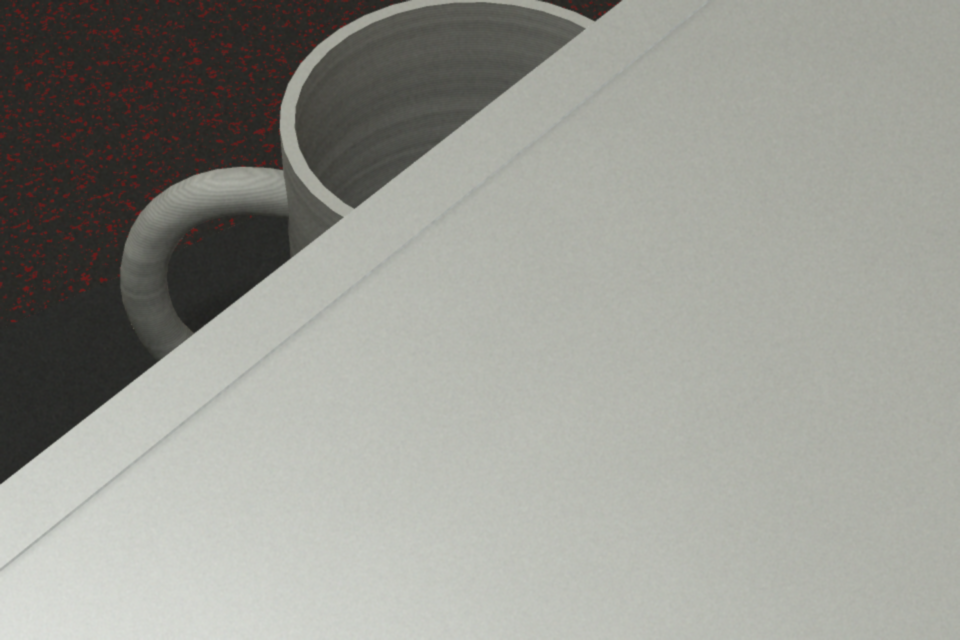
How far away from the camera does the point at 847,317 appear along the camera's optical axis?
285 mm

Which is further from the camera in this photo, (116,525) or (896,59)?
(896,59)

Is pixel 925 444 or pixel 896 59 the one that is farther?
pixel 896 59

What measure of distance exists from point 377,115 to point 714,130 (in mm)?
221

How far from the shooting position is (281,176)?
0.488 meters

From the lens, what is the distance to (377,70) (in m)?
0.512

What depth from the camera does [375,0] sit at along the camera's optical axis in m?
1.633

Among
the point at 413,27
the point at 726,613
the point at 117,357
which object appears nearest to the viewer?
the point at 726,613

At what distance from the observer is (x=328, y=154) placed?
51.4 centimetres

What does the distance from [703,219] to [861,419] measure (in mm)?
37

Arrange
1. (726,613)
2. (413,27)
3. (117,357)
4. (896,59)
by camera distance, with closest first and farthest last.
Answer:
(726,613) → (896,59) → (413,27) → (117,357)

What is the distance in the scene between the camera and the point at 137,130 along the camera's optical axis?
1.540 m

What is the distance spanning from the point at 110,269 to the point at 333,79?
969 millimetres

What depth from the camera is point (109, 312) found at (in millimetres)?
576

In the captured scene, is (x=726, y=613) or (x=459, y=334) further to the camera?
(x=459, y=334)

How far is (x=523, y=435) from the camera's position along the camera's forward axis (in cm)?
27.2

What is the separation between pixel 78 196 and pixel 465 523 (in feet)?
4.146

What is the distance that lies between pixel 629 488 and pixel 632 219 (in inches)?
1.72

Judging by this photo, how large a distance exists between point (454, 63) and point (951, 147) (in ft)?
0.742

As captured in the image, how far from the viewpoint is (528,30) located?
1.674 feet

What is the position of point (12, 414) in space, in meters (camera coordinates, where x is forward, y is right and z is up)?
(0.553, -0.109, -0.022)

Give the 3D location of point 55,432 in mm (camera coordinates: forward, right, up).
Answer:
(549, -98, -26)

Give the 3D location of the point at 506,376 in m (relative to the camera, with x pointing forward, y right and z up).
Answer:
(0.278, 0.003, -0.007)
